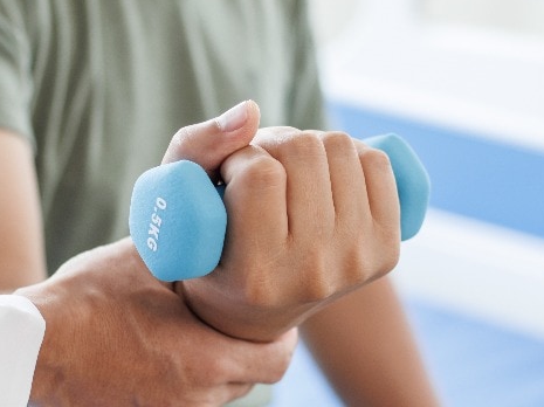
Report the longest visible dimension of the blue dumbbell.
a: 0.09 metres
b: 0.34 metres
c: 0.22 metres
d: 0.14 metres
=> d: 0.14 metres
